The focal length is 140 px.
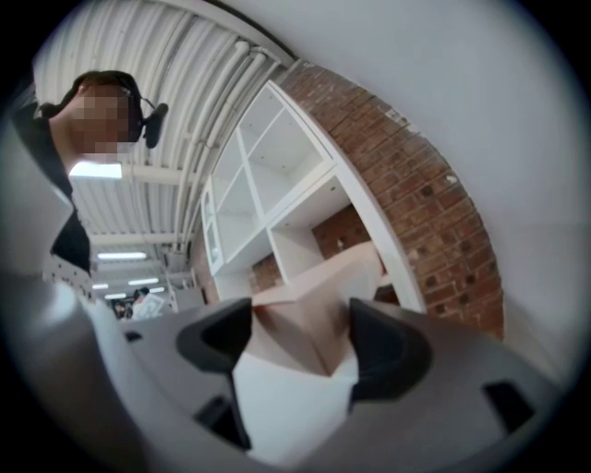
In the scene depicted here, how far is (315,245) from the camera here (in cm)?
55.9

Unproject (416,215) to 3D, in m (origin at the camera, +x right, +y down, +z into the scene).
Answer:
(0.412, -0.062, 0.401)

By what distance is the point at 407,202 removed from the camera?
418 mm

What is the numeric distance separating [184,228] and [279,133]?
273.2 cm

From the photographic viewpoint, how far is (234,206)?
773 mm

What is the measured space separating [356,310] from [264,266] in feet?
3.106

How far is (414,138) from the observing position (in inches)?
14.74

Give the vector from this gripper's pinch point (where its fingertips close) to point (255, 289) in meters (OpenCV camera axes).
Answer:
(-0.328, 0.383, 0.903)

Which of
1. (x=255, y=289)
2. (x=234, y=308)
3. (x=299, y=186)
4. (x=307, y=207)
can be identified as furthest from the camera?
(x=255, y=289)

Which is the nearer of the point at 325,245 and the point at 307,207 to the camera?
the point at 307,207

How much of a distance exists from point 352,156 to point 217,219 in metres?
0.781

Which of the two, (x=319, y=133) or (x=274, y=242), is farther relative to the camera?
(x=274, y=242)

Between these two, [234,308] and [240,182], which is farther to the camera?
[240,182]

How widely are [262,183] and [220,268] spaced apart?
1.774 ft

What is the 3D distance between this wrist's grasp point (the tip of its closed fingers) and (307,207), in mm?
300

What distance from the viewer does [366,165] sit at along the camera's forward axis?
510 millimetres

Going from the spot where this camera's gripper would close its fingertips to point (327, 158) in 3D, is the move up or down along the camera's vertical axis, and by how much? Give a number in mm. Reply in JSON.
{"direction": "up", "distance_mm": 220}

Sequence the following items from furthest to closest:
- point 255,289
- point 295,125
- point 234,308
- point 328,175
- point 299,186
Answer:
point 255,289, point 295,125, point 299,186, point 328,175, point 234,308

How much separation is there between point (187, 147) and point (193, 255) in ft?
8.322

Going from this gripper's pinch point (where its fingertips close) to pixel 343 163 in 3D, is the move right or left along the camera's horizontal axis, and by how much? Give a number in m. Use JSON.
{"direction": "right", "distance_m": 0.101}

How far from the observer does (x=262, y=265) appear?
973 millimetres

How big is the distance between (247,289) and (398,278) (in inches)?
39.35

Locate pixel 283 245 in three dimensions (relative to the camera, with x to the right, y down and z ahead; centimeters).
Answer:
(-4.6, 3.7, 43.2)

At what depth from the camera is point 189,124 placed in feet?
3.609

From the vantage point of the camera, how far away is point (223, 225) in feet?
2.470

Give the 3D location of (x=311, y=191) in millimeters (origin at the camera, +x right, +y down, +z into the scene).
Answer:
(31, -98, 319)

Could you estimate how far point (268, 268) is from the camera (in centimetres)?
93.1
